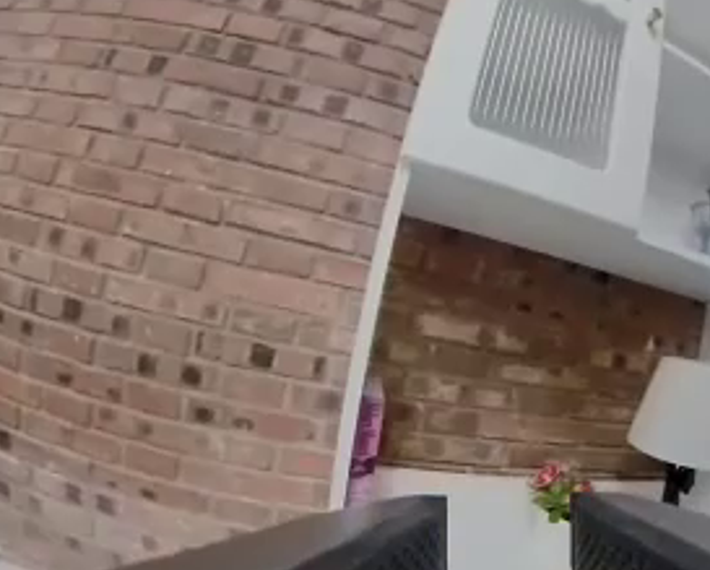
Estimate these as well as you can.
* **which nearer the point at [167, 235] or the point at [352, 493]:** the point at [352, 493]
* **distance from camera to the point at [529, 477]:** 64.0 centimetres
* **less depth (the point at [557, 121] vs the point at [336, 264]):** the point at [557, 121]
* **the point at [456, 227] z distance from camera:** 65.9 centimetres
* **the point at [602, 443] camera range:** 69.6 centimetres
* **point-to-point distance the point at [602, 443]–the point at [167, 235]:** 96.0 centimetres
